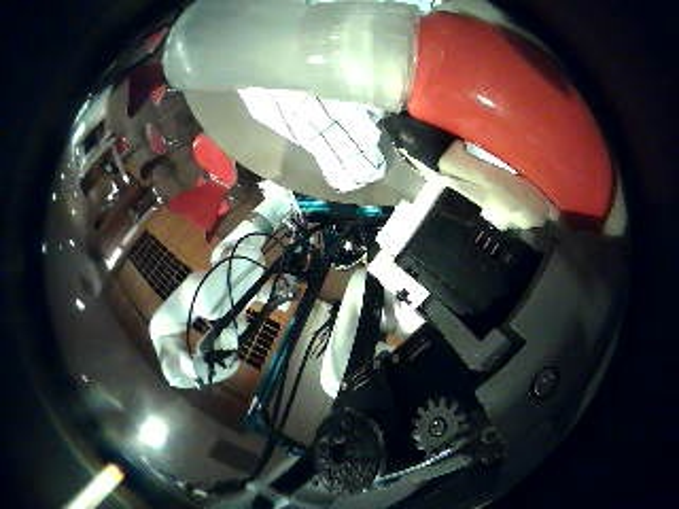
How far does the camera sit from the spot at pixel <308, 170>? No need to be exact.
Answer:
It's 352 mm away.
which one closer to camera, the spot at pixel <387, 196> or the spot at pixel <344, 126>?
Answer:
It's the spot at pixel <344, 126>.
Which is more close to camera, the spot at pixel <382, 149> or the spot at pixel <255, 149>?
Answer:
The spot at pixel <382, 149> is closer to the camera.
